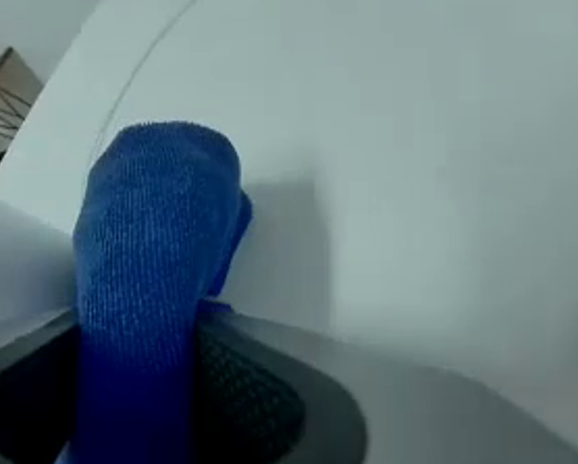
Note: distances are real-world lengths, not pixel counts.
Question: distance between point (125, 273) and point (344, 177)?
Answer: around 9.8 centimeters

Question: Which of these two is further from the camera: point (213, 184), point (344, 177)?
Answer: point (344, 177)

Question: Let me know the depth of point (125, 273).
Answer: around 8.9 centimeters

